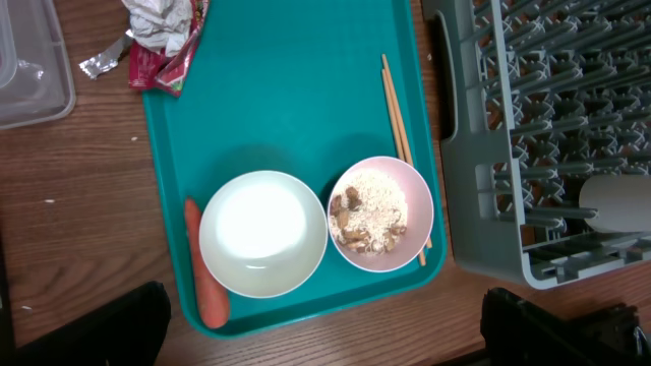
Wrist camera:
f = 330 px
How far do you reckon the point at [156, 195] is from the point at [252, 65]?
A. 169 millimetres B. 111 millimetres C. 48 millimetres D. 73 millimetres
A.
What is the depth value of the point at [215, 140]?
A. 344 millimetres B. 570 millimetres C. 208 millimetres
A.
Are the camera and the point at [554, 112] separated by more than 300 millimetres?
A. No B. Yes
B.
